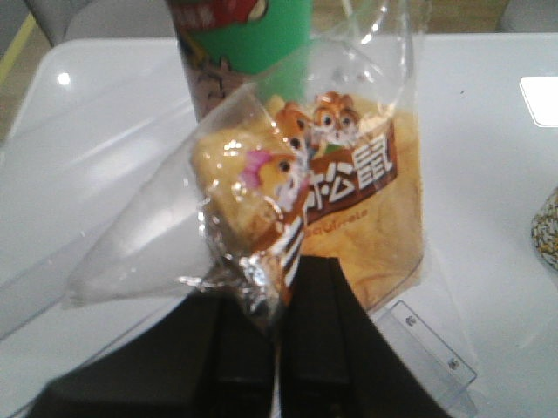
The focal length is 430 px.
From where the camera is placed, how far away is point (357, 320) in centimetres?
8.8

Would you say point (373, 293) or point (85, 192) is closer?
point (373, 293)

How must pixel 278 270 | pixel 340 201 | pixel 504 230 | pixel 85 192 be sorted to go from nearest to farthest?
1. pixel 278 270
2. pixel 340 201
3. pixel 504 230
4. pixel 85 192

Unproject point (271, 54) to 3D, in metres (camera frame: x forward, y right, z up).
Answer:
(0.188, -0.004, 0.060)

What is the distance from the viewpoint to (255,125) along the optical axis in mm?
120

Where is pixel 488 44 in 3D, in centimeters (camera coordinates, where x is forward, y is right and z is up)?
(59.5, 28.8, 20.0)

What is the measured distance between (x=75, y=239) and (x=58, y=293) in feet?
0.193

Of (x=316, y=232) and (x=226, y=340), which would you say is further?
(x=316, y=232)

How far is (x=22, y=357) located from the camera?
1.244ft

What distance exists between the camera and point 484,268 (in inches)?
16.16

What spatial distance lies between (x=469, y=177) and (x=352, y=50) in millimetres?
367

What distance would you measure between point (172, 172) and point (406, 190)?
3.16 inches

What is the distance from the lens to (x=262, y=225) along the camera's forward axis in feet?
0.327

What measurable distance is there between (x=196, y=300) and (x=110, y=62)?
592mm

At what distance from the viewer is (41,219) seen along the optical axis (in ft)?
1.521

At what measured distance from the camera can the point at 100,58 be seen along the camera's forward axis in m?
0.607

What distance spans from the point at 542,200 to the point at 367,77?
38.9 cm

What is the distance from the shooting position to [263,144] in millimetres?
114

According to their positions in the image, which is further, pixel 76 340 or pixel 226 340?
pixel 76 340

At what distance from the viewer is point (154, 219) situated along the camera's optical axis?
0.652 ft

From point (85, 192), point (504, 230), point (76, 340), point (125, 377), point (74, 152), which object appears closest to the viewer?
point (125, 377)

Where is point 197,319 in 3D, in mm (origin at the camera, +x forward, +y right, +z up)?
(84, -16, -25)

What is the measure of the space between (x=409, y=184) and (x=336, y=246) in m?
0.036
